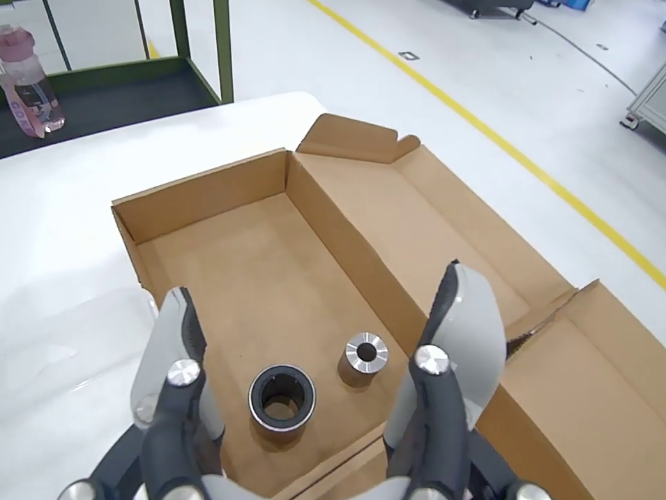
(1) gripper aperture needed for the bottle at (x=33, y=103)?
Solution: about 9 centimeters
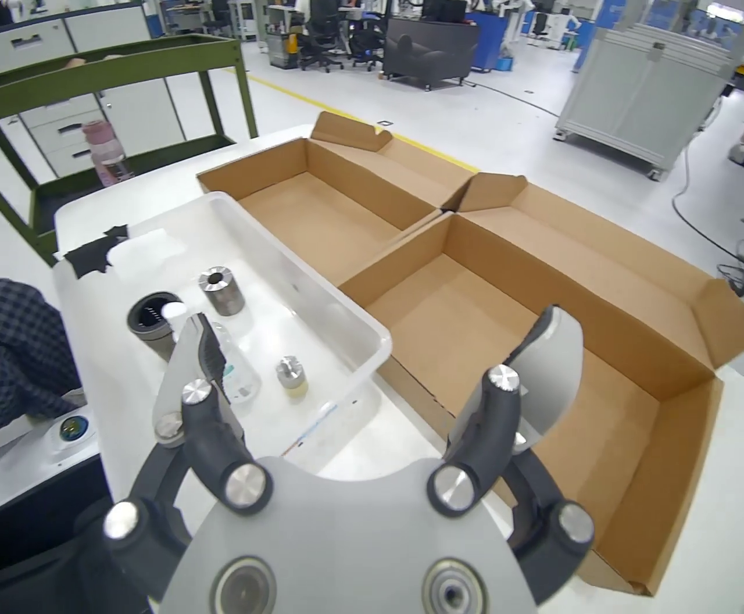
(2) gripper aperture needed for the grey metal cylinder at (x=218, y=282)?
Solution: about 3 centimeters
